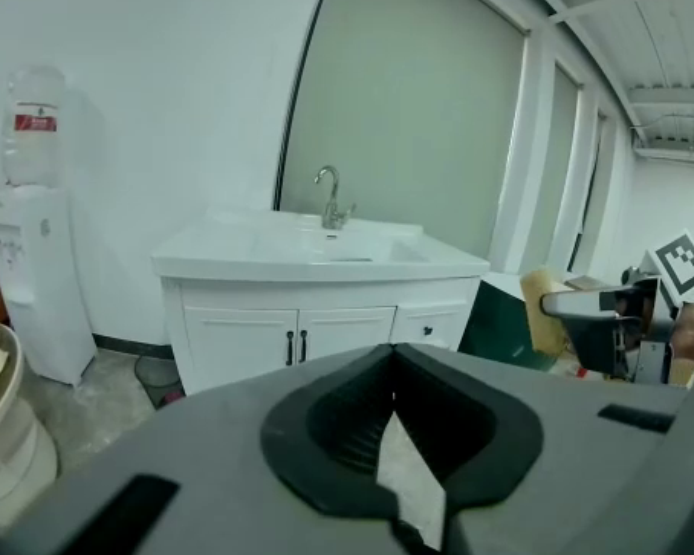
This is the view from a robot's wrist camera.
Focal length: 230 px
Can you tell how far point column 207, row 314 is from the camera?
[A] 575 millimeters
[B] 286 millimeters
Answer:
A
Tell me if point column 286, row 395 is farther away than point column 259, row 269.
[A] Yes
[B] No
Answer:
B
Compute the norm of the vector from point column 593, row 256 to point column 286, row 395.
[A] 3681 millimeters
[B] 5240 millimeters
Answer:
A
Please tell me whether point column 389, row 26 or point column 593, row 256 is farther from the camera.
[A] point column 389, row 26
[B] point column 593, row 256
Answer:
B
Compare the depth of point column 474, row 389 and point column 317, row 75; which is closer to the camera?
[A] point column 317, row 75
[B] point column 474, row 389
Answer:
B
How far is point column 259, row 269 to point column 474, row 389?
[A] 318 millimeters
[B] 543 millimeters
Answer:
B
